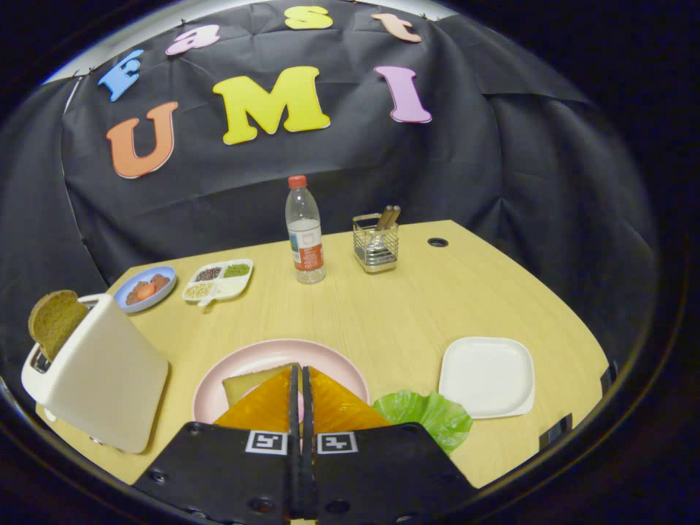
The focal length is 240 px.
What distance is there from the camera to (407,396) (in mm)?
221

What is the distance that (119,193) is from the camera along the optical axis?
0.499 m

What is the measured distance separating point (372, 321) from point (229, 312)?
26.1 cm

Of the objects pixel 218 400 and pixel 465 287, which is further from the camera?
pixel 465 287

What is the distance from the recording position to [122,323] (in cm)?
16.7

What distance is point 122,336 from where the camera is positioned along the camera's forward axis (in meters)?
0.159

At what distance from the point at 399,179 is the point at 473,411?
31.81 inches

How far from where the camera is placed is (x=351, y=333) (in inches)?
13.36

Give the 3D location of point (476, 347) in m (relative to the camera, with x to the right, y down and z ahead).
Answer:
(0.188, 0.134, 0.280)

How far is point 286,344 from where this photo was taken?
28.5 cm

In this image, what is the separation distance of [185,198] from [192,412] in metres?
0.744

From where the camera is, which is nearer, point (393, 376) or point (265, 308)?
point (393, 376)

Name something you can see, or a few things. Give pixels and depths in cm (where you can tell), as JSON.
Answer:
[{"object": "white toaster", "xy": [108, 378]}, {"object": "brown toast", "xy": [54, 320]}, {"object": "round pink plate", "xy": [340, 364], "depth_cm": 26.4}, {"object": "empty white square tray", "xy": [487, 376], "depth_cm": 22.9}, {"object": "crinkled green plastic lettuce leaf", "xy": [425, 415], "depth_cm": 18.9}]

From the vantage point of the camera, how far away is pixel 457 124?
69.1cm

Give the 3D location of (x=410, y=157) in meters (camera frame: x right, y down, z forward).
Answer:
(0.237, -0.434, 0.755)

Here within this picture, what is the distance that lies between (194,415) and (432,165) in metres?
0.995

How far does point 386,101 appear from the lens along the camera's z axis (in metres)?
0.632

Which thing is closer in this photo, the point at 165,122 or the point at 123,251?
the point at 165,122
